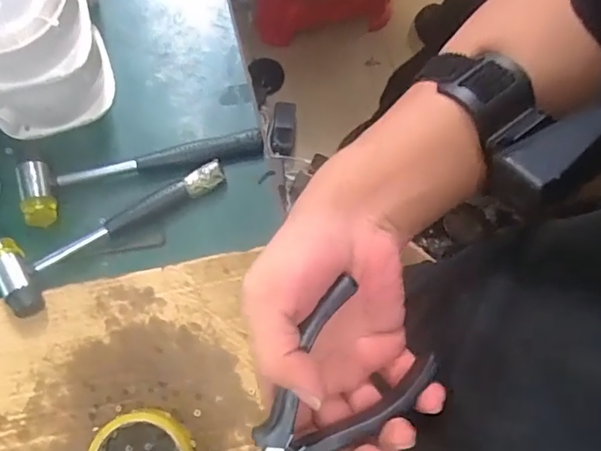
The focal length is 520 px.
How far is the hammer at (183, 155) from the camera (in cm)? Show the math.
Edges: (18, 187), (263, 152)
Real span parallel to the image plane ~ 26.1 cm
Span in the image = sqrt((263 - 18)**2 + (187 - 152)**2) = 247 px
Distance from the camera = focal length * real span / span in the image = 520 * 26.1 / 247 = 54.9 cm
